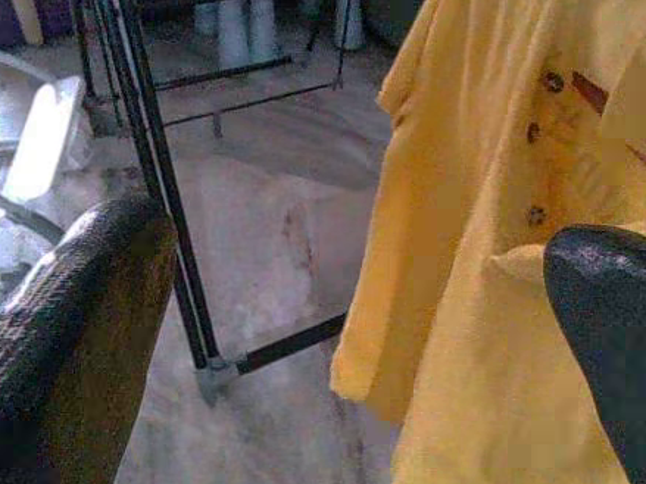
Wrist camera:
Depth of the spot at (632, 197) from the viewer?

299 mm.

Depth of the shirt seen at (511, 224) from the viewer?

348 mm.

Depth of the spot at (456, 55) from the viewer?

393 mm.

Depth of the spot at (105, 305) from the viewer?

73 mm.

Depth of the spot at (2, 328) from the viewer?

65 mm.

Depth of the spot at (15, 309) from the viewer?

67 mm.

